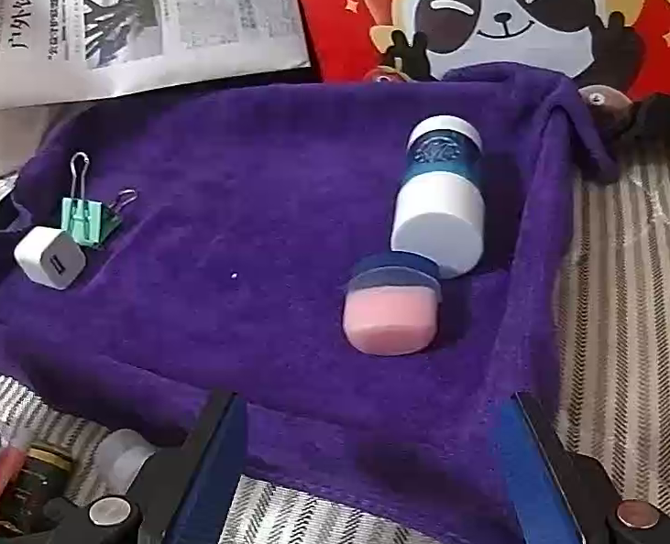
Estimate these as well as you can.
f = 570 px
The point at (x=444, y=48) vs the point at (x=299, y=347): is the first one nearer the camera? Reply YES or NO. NO
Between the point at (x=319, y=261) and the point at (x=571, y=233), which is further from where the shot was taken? point at (x=319, y=261)
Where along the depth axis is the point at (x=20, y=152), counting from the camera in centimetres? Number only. 42.6
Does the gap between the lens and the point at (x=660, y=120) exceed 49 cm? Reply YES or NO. NO
